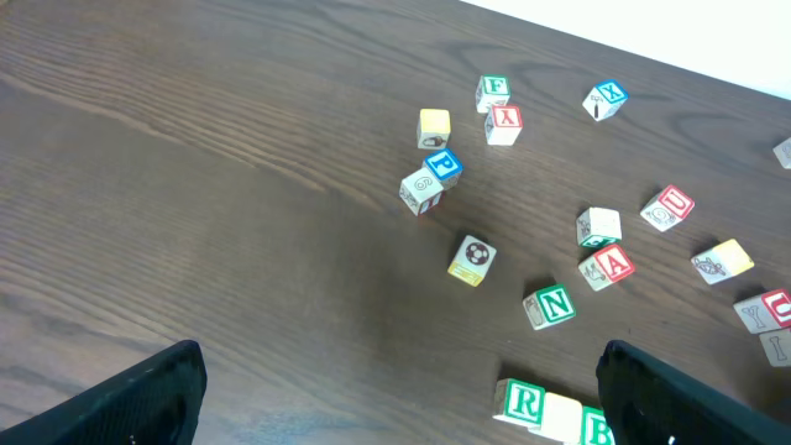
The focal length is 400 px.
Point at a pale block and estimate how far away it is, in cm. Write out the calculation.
Pixel: (422, 189)
Edges: (405, 203), (435, 179)
Apparent size = √((435 − 405)² + (203 − 179)²) = 38 px
Physical size ≈ 3.7 cm
Depth = focal length × physical size / apparent size = 400 × 3.7 / 38 = 38.9 cm
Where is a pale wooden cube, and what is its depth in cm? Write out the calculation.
Pixel: (476, 254)
Edges: (463, 279), (482, 242)
Apparent size = √((482 − 463)² + (279 − 242)²) = 42 px
Physical size ≈ 3.8 cm
Depth = focal length × physical size / apparent size = 400 × 3.8 / 42 = 36.2 cm
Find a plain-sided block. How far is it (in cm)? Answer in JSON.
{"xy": [597, 221], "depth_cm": 38.3}
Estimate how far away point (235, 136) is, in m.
0.42
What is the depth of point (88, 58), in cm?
45.1
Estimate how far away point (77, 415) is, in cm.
6.2
